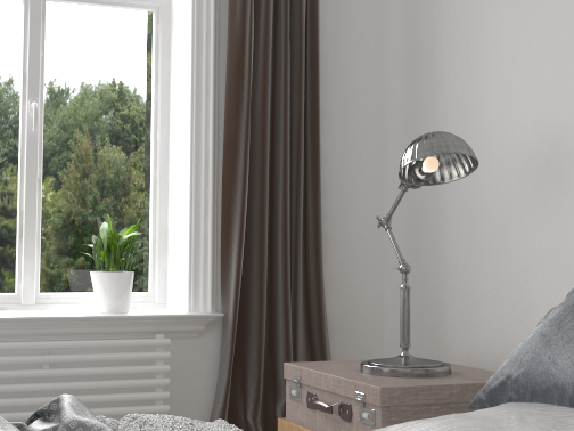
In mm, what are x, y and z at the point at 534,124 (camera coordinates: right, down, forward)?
(798, -293, 3275)

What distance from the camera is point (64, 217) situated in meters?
4.01

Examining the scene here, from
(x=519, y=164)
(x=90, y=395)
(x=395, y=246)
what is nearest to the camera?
(x=395, y=246)

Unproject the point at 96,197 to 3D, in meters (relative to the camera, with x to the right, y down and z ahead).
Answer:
(-0.77, -0.07, 4.06)

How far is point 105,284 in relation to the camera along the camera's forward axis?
3785 millimetres

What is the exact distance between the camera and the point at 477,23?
3575 mm

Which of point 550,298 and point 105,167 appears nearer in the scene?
point 550,298

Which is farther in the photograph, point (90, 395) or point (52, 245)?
point (52, 245)

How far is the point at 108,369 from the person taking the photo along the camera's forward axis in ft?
11.8

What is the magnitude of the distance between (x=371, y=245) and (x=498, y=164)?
33.1 inches

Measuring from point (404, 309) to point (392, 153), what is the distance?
1196 mm

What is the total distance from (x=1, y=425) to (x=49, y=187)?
2.23 meters

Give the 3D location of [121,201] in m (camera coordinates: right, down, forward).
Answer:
(-0.68, -0.06, 4.10)

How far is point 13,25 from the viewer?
3.95 meters

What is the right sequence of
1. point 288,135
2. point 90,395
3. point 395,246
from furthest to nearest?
point 288,135
point 90,395
point 395,246

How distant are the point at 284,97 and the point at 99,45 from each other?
82 cm

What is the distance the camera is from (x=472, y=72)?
3.60m

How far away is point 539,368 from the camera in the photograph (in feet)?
7.06

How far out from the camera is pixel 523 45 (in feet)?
10.9

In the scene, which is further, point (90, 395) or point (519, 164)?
point (90, 395)

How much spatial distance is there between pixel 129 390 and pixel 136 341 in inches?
8.6

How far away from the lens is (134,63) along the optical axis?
163 inches

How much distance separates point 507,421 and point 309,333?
6.49ft
